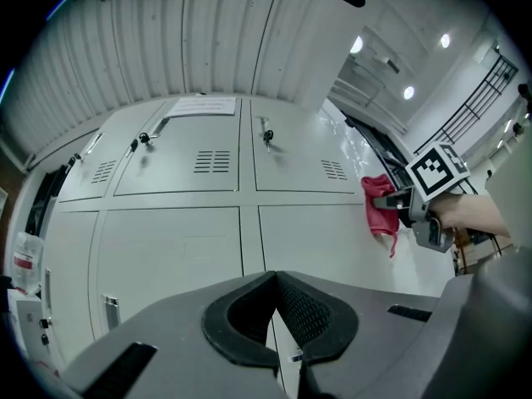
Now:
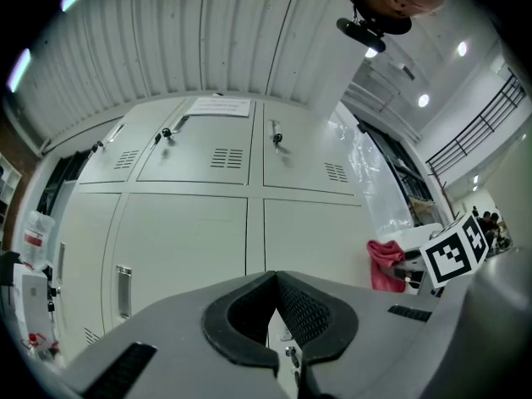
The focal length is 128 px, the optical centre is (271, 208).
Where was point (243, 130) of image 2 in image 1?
[229, 129]
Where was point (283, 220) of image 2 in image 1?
[282, 228]
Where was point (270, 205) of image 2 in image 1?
[265, 213]
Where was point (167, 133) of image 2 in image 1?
[145, 139]
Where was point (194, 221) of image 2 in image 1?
[180, 238]
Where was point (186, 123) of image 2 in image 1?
[166, 126]
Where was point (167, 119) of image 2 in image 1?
[145, 124]
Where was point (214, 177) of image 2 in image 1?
[199, 185]
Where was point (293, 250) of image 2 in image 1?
[296, 262]
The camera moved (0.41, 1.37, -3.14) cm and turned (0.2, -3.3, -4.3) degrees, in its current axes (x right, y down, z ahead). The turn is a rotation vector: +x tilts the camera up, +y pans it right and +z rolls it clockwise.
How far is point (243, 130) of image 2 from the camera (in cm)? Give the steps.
In image 1: (229, 129)
Lens distortion: too large to triangulate
Estimated depth ~ 32.7 cm
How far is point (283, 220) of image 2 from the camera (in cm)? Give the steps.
In image 1: (282, 228)
Lens distortion: small
Without the rotation = (282, 228) rotated by (-0.2, 3.3, 4.3) degrees = (288, 230)
Parallax in y = 230 - 220 = 10 px
Pixels from centre = 230 - 208 = 22 px
Depth = (focal length * move down - pixels from centre * move ahead) / parallax = (128 * 1.37 - 22 * (-3.14)) / 10 = (175.36 - (-69.08)) / 10 = 244.44 / 10 = 24.4 cm
